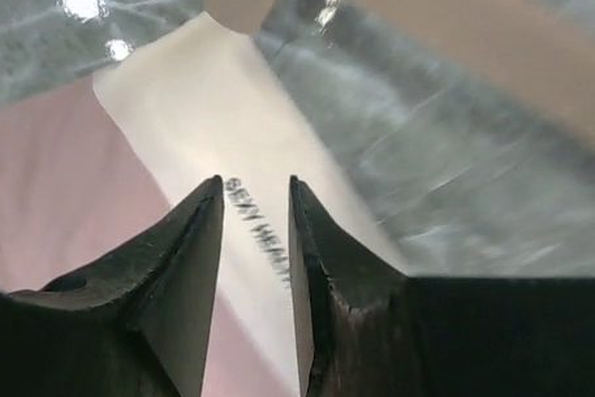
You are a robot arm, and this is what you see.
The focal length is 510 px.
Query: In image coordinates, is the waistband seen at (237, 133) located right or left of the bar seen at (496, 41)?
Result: left
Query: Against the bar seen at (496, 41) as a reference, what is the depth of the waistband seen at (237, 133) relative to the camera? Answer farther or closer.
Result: farther
